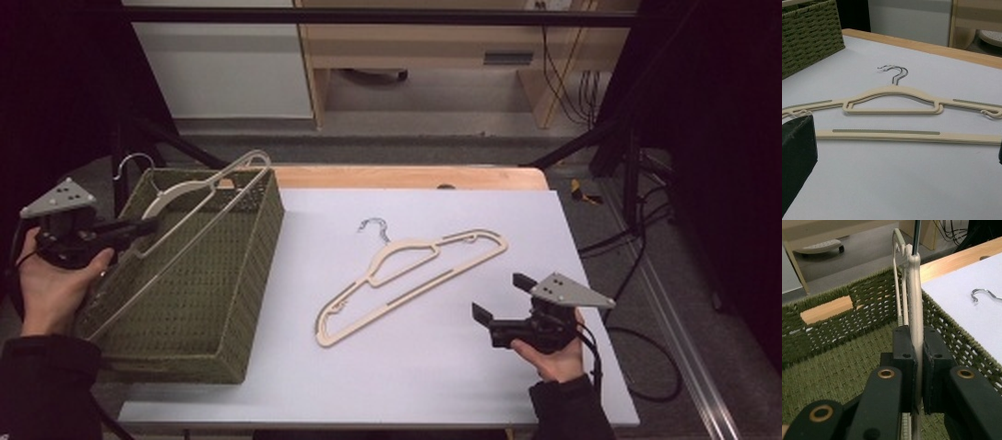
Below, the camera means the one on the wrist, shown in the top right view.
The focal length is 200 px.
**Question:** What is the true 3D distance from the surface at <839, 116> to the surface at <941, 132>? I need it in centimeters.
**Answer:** ~16.0 cm

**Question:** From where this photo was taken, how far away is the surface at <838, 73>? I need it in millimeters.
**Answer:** ~428 mm

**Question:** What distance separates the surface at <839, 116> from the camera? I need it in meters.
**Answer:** ~0.318 m

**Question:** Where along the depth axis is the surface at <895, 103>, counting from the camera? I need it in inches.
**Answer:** ~13.1 in

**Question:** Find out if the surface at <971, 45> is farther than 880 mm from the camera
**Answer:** yes

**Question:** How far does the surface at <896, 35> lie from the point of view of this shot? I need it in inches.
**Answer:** ~65.7 in

